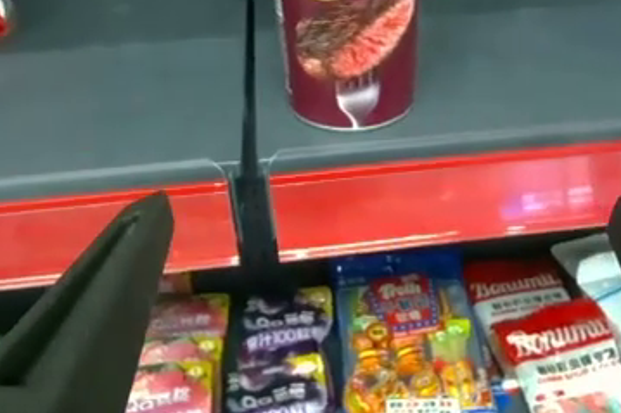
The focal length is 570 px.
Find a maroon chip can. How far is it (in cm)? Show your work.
Location: (350, 23)
Endpoints: (281, 25), (417, 25)
Apparent size = 417 - 281 = 136 px
Real size ≈ 5.9 cm
Distance = focal length · real size / apparent size = 570 · 5.9 / 136 = 24.7 cm
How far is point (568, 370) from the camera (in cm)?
58.8
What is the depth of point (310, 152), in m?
0.25
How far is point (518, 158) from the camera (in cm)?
25.3
